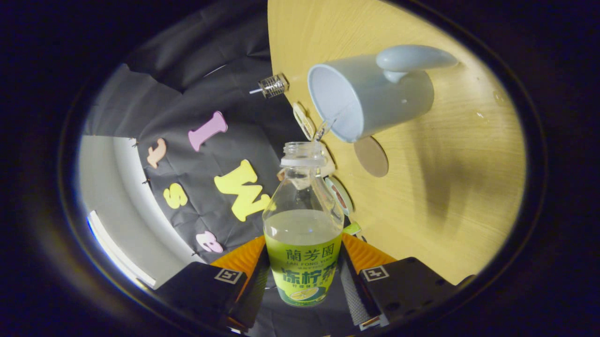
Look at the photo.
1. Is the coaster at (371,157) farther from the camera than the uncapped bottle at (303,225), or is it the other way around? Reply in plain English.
The coaster, I'd say.
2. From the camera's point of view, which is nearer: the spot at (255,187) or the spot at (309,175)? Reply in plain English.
The spot at (309,175) is closer.
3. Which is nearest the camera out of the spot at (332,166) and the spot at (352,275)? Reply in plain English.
The spot at (352,275) is closer to the camera.
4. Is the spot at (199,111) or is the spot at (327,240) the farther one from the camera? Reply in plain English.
The spot at (199,111), by depth.
